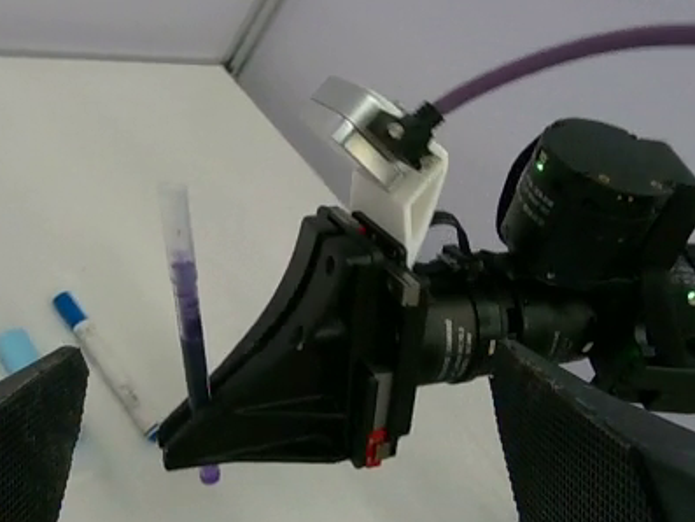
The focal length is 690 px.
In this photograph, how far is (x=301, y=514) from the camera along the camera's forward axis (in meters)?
0.543

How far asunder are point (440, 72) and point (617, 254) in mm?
638

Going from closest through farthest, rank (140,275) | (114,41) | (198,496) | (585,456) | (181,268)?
(585,456), (181,268), (198,496), (140,275), (114,41)

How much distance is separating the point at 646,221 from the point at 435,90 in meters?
0.645

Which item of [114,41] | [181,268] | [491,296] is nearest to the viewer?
[181,268]

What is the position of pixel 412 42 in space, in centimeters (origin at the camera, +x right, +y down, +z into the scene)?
(8.2, -28.0, 89.5)

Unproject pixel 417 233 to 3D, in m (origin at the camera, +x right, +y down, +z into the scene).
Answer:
(0.028, -0.011, 0.278)

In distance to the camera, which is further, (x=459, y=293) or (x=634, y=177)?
(x=459, y=293)

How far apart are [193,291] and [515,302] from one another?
143mm

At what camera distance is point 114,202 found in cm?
66.1

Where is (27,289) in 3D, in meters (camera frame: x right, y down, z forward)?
(-0.257, 0.023, 0.531)

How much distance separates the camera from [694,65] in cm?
73.3

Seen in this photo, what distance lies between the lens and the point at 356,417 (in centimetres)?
29.1

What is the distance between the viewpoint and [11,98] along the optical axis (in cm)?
67.5

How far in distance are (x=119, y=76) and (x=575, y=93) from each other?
53.6 centimetres

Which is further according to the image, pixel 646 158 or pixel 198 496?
pixel 198 496

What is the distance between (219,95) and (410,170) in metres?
0.708

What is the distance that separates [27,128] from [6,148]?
42 mm

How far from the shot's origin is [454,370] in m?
0.303

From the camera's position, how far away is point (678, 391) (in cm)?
31.6

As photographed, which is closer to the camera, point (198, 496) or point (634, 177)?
point (634, 177)

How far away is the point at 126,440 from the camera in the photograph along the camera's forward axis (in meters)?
0.495

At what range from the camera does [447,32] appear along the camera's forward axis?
0.868 metres
